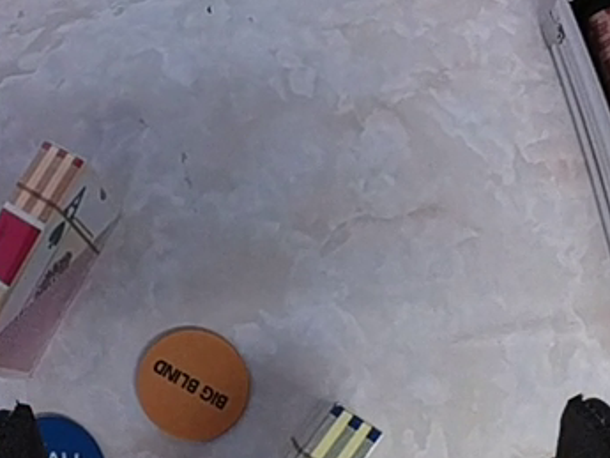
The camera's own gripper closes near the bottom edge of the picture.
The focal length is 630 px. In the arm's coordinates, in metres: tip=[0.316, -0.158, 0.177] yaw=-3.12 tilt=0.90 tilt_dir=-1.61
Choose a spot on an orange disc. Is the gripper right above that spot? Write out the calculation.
Orange disc: at (191, 377)
Spot straight below the gripper: (267, 428)
Gap right in the image ~ -0.033 m
Gap up in the image ~ 0.022 m
Image right, in the arm's axes = (cos(yaw), sin(yaw)) = (cos(-3.12), sin(-3.12)) = (-1.000, -0.022)
Image up, in the arm's axes = (-sin(yaw), cos(yaw)) = (0.022, -1.000)
Move = gap right * image right + gap up * image up = -0.033 * (-1.000, -0.022) + 0.022 * (0.022, -1.000) = (0.033, -0.021) m
New position = tip + move = (0.316, -0.158) + (0.033, -0.021) = (0.349, -0.179) m
Length of the move = sqrt(0.033**2 + (-0.021)**2) = 0.039 m
Lined up (within 0.02 m)? 0.039 >= 0.02, so no
